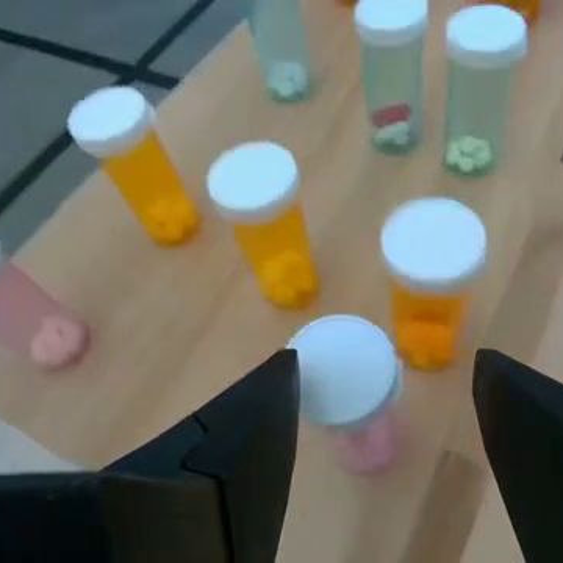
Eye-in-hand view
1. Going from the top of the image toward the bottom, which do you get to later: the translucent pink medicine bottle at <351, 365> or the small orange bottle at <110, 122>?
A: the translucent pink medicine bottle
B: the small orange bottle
A
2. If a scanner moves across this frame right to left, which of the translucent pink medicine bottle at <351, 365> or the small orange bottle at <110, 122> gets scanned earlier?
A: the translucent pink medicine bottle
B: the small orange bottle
A
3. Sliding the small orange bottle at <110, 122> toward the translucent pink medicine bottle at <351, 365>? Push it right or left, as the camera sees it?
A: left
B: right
B
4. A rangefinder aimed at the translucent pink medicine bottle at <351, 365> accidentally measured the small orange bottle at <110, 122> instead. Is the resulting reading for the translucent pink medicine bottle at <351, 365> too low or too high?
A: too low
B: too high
B
